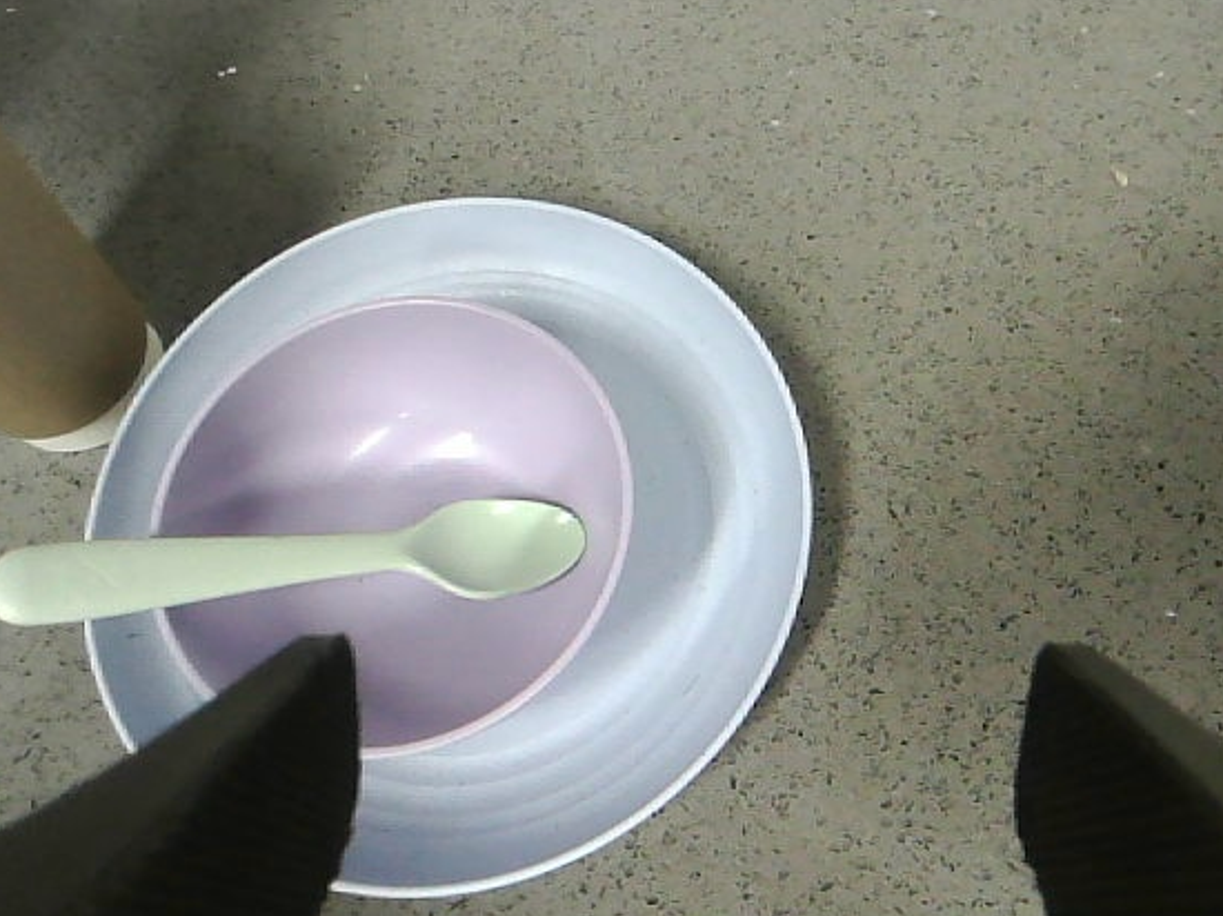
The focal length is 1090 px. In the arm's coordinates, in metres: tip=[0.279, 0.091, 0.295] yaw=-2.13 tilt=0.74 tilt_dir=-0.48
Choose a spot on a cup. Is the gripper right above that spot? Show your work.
Cup: at (74, 345)
Where the gripper would land: (733, 814)
Gap right in the picture: about -0.202 m
Gap up in the picture: about 0.134 m
Picture right, in the arm's axes = (cos(yaw), sin(yaw)) = (cos(-2.13), sin(-2.13)) = (-0.531, -0.848)
Picture up, in the arm's axes = (-sin(yaw), cos(yaw)) = (0.848, -0.531)
Move = gap right * picture right + gap up * picture up = -0.202 * (-0.531, -0.848) + 0.134 * (0.848, -0.531) = (0.221, 0.100) m
New position = tip + move = (0.279, 0.091) + (0.221, 0.100) = (0.500, 0.191) m
Distance to move = sqrt(0.221^2 + 0.100^2) = 0.243 m
Lined up (within 0.02 m)? 0.243 >= 0.02, so no
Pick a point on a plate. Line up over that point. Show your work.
Plate: at (485, 812)
Where the gripper would land: (733, 814)
Gap right in the picture: about -0.069 m
Gap up in the picture: about -0.001 m
Picture right, in the arm's axes = (cos(yaw), sin(yaw)) = (cos(-2.13), sin(-2.13)) = (-0.531, -0.848)
Picture up, in the arm's axes = (-sin(yaw), cos(yaw)) = (0.848, -0.531)
Move = gap right * picture right + gap up * picture up = -0.069 * (-0.531, -0.848) + (-0.001) * (0.848, -0.531) = (0.036, 0.059) m
New position = tip + move = (0.279, 0.091) + (0.036, 0.059) = (0.315, 0.150) m
Distance to move = sqrt(0.036^2 + 0.059^2) = 0.069 m
Lined up before moving (within 0.02 m)? 0.069 >= 0.02, so no
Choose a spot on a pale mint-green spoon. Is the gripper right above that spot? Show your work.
Pale mint-green spoon: at (485, 548)
Where the gripper would land: (733, 814)
Gap right in the picture: about -0.076 m
Gap up in the picture: about 0.076 m
Picture right, in the arm's axes = (cos(yaw), sin(yaw)) = (cos(-2.13), sin(-2.13)) = (-0.531, -0.848)
Picture up, in the arm's axes = (-sin(yaw), cos(yaw)) = (0.848, -0.531)
Move = gap right * picture right + gap up * picture up = -0.076 * (-0.531, -0.848) + 0.076 * (0.848, -0.531) = (0.105, 0.024) m
New position = tip + move = (0.279, 0.091) + (0.105, 0.024) = (0.384, 0.115) m
Distance to move = sqrt(0.105^2 + 0.024^2) = 0.108 m
Lined up (within 0.02 m)? 0.108 >= 0.02, so no
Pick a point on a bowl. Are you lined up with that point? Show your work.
Bowl: at (401, 407)
Where the gripper would land: (733, 814)
Gap right in the picture: about -0.108 m
Gap up in the picture: about 0.126 m
Picture right, in the arm's axes = (cos(yaw), sin(yaw)) = (cos(-2.13), sin(-2.13)) = (-0.531, -0.848)
Picture up, in the arm's axes = (-sin(yaw), cos(yaw)) = (0.848, -0.531)
Move = gap right * picture right + gap up * picture up = -0.108 * (-0.531, -0.848) + 0.126 * (0.848, -0.531) = (0.164, 0.025) m
New position = tip + move = (0.279, 0.091) + (0.164, 0.025) = (0.443, 0.116) m
Distance to move = sqrt(0.164^2 + 0.025^2) = 0.166 m
Lined up (within 0.02 m)? 0.166 >= 0.02, so no
